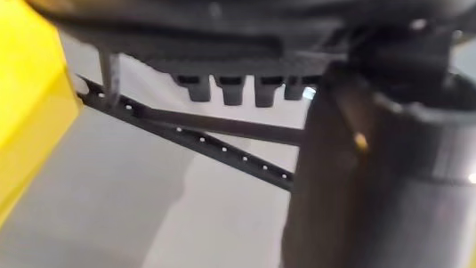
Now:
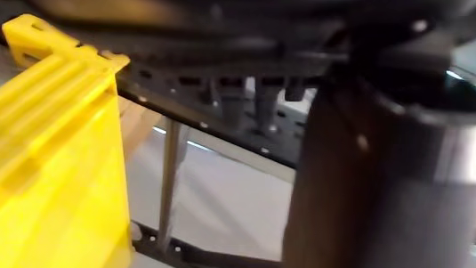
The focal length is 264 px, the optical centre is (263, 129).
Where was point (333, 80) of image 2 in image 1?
on the gripper
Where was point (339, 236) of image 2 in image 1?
on the gripper
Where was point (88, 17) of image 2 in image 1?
on the gripper
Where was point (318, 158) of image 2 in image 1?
on the gripper
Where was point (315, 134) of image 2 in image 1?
on the gripper
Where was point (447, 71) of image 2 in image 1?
on the gripper
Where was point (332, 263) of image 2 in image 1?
on the gripper
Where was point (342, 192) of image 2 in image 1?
on the gripper
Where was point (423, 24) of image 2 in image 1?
on the gripper
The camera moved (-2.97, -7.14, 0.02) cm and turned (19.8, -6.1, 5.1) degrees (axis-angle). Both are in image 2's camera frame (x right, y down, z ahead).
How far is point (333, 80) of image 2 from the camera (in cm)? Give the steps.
Same point in image 1: it moves with the camera, so can't triangulate
Estimated depth ≈ 5.8 cm
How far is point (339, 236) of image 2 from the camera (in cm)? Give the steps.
Same point in image 1: it moves with the camera, so can't triangulate
Estimated depth ≈ 5.6 cm
